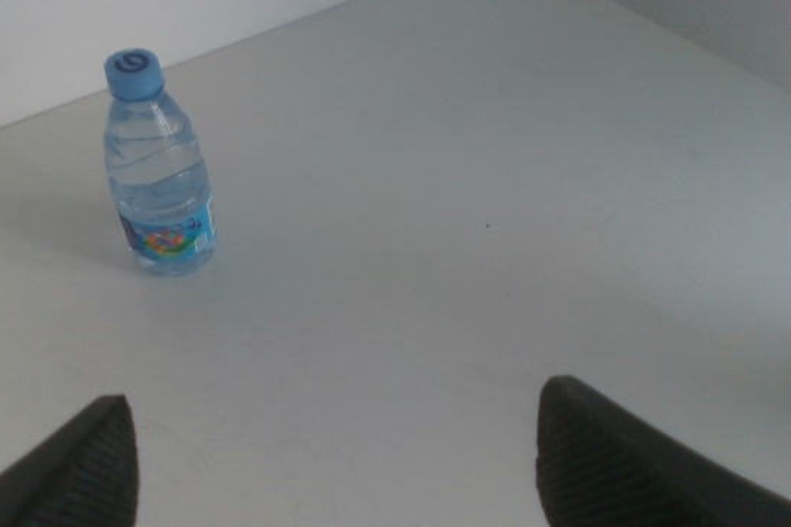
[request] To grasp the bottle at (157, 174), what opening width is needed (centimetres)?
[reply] 5.8 centimetres.
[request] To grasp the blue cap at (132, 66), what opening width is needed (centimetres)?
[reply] 2.9 centimetres.
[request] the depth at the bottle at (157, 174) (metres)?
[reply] 0.410 metres.
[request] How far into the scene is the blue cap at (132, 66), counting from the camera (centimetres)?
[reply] 38.2 centimetres.
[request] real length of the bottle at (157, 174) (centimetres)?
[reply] 15.9 centimetres.
